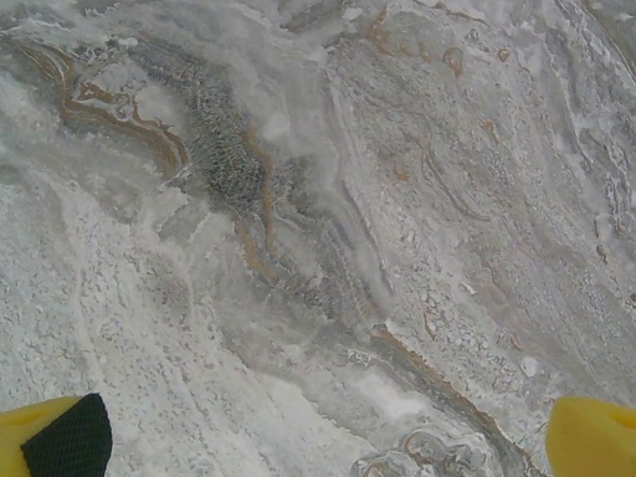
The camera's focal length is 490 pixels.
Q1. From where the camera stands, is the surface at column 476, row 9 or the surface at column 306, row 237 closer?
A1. surface at column 306, row 237

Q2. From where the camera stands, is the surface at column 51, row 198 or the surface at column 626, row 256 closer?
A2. surface at column 51, row 198

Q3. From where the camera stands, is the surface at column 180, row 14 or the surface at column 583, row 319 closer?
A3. surface at column 180, row 14

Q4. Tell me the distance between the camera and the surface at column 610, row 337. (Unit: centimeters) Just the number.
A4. 27.3

